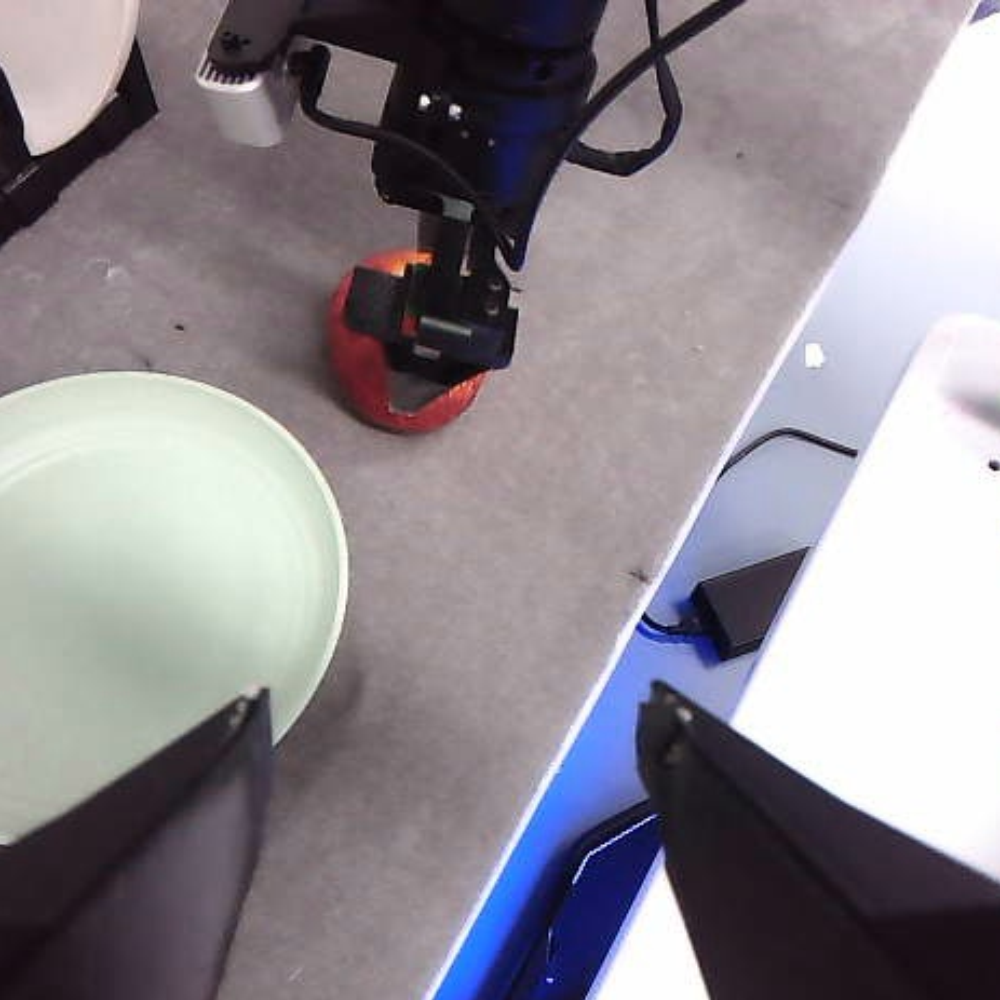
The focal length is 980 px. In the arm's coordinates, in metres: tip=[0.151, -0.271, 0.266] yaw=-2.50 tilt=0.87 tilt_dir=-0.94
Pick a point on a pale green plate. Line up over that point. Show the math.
Pale green plate: pixel (104, 556)
Where the gripper would land: (451, 938)
Error right in the image ≈ -0.147 m
Error up in the image ≈ 0.150 m
Image right, in the arm's axes = (cos(yaw), sin(yaw)) = (cos(-2.50), sin(-2.50)) = (-0.801, -0.598)
Image up, in the arm's axes = (-sin(yaw), cos(yaw)) = (0.598, -0.801)
Move = error right · image right + error up · image up = -0.147 · (-0.801, -0.598) + 0.150 · (0.598, -0.801) = (0.207, -0.032) m
Target = tip + move = (0.151, -0.271) + (0.207, -0.032) = (0.358, -0.303) m
Length of the move = √(0.207² + (-0.032)²) = 0.209 m
Lined up already (within 0.02 m)? 0.209 ≥ 0.02, so no
